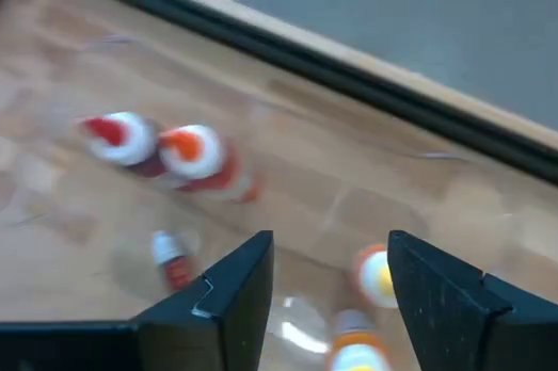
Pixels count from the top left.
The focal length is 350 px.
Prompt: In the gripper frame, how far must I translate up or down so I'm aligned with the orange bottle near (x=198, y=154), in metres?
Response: up: 0.010

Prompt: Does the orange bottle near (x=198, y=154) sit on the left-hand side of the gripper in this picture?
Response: yes

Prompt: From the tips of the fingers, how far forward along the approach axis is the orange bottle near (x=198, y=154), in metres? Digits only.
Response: 0.083

